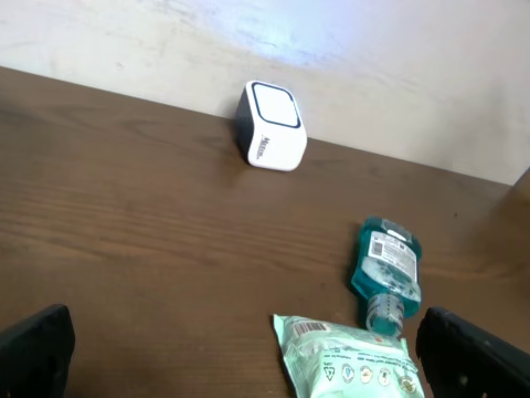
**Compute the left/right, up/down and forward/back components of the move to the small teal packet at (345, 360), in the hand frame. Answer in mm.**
75 mm to the right, then 149 mm down, then 113 mm forward

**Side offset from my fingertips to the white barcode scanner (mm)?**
37 mm to the right

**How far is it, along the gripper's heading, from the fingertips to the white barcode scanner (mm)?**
about 407 mm

